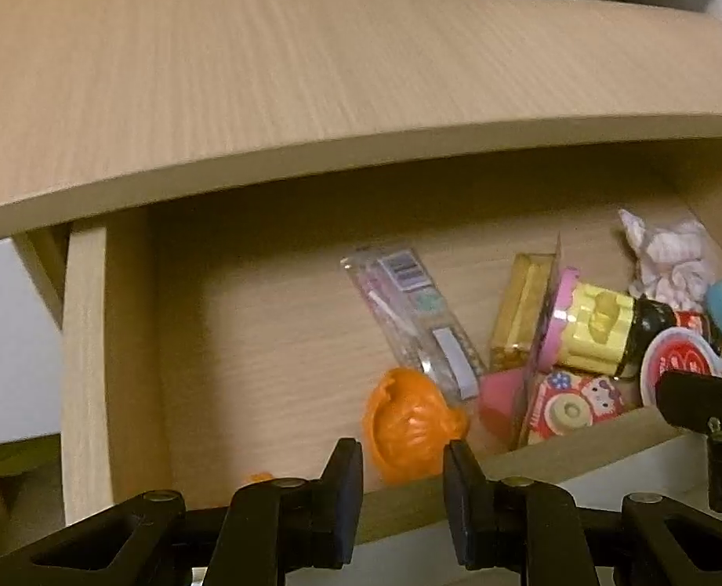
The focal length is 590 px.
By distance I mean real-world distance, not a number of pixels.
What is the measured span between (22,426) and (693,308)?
0.400 metres

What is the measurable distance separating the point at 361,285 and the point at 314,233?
4.8 cm

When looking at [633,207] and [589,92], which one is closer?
[589,92]

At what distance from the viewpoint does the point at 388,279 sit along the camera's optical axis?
0.324m

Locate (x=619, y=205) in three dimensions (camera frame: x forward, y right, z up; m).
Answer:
(0.376, 0.178, 0.062)

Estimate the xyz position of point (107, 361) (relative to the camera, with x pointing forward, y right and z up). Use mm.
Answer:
(189, -88, -23)

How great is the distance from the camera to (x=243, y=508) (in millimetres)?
90

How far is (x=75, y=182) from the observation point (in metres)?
0.203

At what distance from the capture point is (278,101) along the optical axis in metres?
0.237

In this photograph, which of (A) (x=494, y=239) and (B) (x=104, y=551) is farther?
(A) (x=494, y=239)

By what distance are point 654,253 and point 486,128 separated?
16.3 centimetres

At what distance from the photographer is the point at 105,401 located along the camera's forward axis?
17.7 cm

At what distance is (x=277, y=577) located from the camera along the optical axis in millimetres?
72

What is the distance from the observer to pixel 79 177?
8.08 inches

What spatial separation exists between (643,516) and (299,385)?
216mm

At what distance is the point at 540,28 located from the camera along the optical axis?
304 mm

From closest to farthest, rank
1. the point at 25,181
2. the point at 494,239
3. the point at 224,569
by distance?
the point at 224,569 < the point at 25,181 < the point at 494,239
